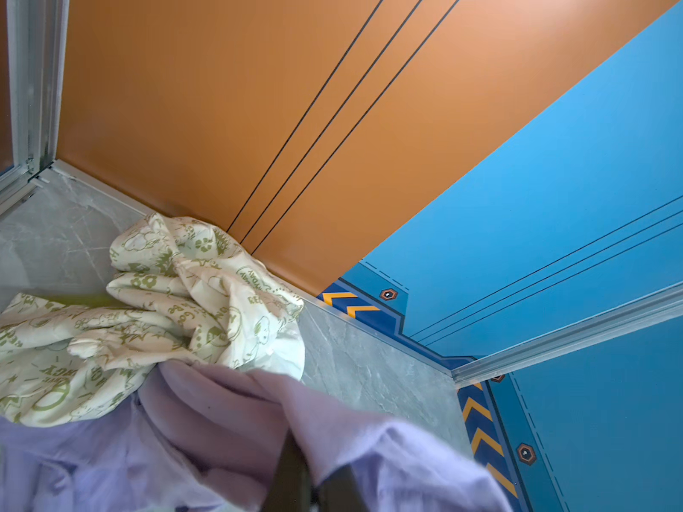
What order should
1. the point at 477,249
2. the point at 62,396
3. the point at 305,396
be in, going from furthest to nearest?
the point at 477,249 → the point at 62,396 → the point at 305,396

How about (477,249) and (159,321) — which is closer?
(159,321)

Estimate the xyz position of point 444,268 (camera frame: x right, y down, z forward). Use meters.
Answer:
(0.231, 0.025, 0.679)

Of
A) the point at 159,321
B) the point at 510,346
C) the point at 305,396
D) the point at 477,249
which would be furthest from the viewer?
the point at 510,346

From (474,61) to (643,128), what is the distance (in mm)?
290

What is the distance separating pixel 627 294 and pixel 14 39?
121.1 cm

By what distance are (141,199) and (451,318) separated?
79.6 centimetres

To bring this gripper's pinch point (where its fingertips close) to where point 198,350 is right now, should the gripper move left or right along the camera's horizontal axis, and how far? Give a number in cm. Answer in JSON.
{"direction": "left", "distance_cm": 15.0}

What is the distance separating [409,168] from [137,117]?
45.8cm

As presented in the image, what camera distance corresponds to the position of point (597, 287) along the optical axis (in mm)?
722

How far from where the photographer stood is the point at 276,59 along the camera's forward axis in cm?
38.9

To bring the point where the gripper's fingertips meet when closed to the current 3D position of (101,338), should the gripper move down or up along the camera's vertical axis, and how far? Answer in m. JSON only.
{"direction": "down", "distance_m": 0.032}

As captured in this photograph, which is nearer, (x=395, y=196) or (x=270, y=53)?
(x=270, y=53)

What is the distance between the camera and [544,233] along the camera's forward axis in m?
0.612

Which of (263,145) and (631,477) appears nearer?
(263,145)

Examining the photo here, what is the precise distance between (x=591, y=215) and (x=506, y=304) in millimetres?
268

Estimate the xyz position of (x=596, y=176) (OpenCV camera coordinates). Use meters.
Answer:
(0.427, -0.126, 0.526)

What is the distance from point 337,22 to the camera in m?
0.364

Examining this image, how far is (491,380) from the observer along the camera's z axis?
37.05 inches

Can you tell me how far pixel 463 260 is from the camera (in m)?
0.665

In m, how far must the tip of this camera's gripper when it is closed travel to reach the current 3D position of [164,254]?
0.380

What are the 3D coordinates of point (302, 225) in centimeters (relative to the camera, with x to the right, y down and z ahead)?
(-8.3, -5.9, 59.0)

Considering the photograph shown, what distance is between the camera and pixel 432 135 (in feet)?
1.540

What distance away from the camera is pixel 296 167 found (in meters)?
0.500

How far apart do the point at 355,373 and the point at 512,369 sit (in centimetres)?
52.6

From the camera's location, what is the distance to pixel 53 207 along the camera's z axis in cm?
41.3

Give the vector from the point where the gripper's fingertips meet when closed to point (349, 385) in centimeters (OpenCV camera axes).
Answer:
(2.4, 21.9, 55.3)
